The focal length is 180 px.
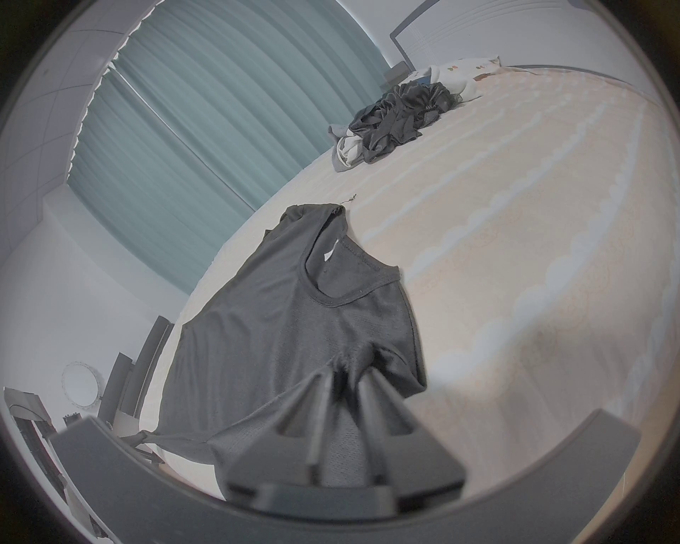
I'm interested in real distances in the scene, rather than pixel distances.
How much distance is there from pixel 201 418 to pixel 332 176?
58.3 cm

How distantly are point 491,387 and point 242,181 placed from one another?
185.3cm

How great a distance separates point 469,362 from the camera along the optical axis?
77mm

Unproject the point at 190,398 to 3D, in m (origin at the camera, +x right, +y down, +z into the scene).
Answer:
(-0.243, 0.207, 0.209)

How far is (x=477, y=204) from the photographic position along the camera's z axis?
131mm

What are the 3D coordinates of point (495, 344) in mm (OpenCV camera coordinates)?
(80, 37, 73)

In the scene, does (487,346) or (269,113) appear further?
(269,113)

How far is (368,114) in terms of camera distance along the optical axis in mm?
336

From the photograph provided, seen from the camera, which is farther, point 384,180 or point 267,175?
point 267,175

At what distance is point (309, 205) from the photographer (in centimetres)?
35.3

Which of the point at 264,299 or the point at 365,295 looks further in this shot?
the point at 264,299

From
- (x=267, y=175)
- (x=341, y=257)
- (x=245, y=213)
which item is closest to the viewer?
(x=341, y=257)

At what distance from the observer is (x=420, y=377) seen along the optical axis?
0.288ft

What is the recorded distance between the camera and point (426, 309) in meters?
0.112

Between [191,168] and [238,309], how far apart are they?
178.3 centimetres

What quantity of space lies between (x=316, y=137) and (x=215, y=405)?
1.692 m

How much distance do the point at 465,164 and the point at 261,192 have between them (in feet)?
5.554

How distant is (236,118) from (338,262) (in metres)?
1.697

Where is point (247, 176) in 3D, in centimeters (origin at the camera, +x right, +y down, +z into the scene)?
(-81.3, -82.7, 139.7)

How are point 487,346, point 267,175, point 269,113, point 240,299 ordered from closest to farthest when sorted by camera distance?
point 487,346
point 240,299
point 269,113
point 267,175

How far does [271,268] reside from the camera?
30.4 cm

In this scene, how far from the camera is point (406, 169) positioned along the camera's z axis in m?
0.245

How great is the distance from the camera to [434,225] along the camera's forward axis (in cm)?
15.0
